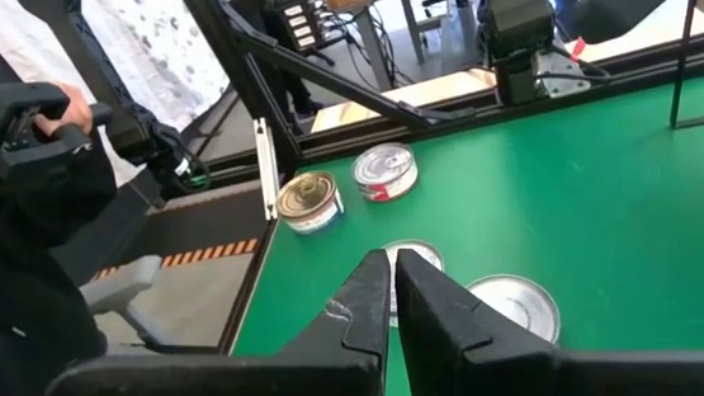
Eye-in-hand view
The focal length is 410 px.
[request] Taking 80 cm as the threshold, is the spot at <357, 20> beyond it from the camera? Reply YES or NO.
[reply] YES
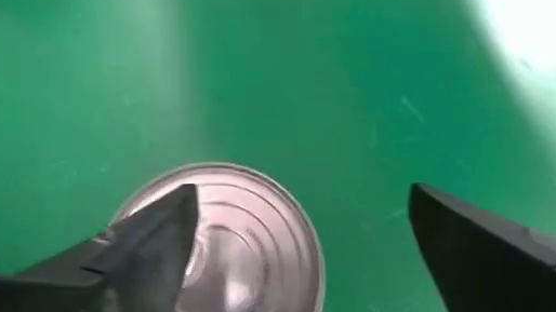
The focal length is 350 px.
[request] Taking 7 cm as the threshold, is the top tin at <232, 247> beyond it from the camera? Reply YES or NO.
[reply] YES
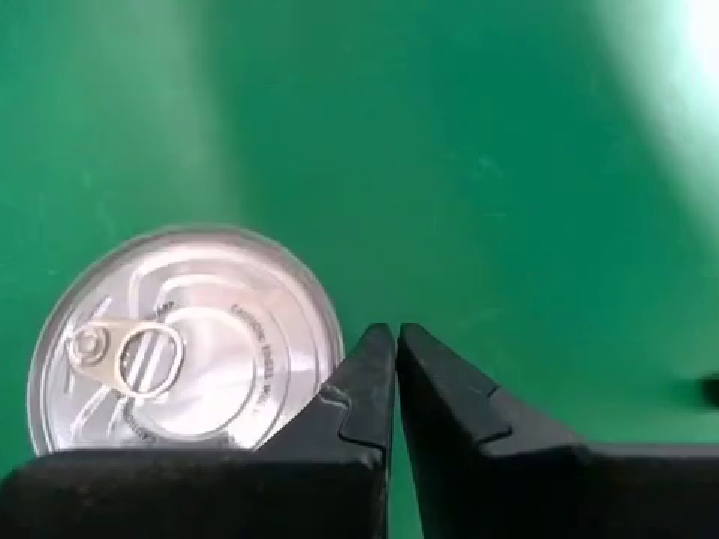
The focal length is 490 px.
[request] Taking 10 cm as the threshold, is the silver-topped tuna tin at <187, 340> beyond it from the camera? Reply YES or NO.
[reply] YES
